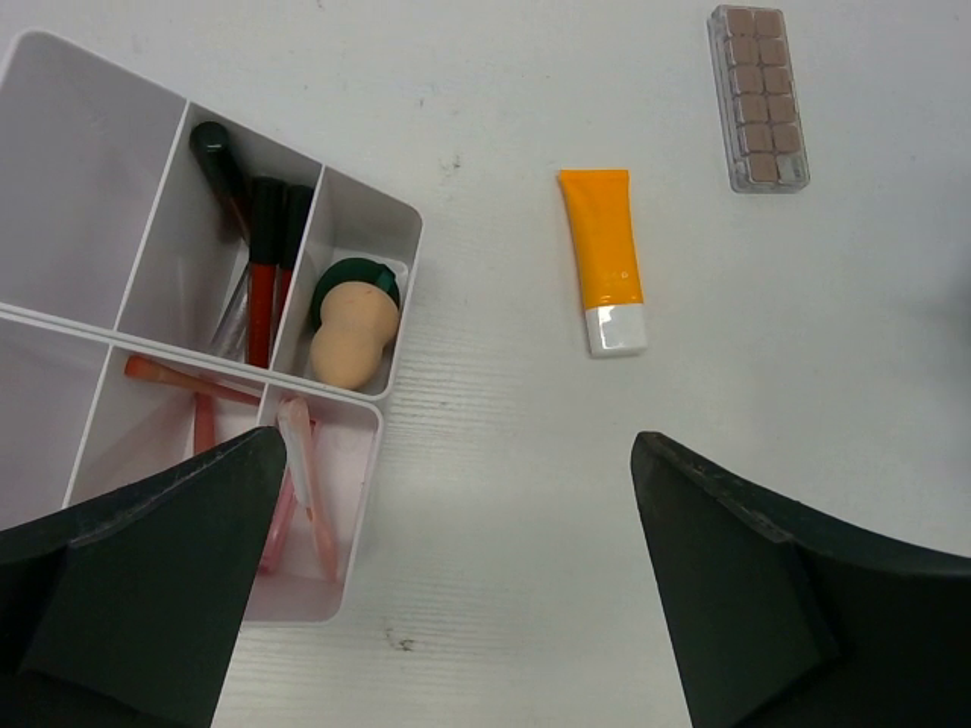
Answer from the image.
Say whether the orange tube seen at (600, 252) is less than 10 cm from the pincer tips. no
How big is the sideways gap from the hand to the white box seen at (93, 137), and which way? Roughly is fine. Approximately 6 in to the left.
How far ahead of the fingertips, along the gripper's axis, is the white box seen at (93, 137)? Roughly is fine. 6 in or so.
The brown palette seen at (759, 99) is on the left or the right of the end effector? Right, as far as I can tell.
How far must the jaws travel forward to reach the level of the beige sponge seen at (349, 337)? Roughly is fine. It's 4 in.
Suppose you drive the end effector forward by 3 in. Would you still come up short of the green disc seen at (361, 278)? yes
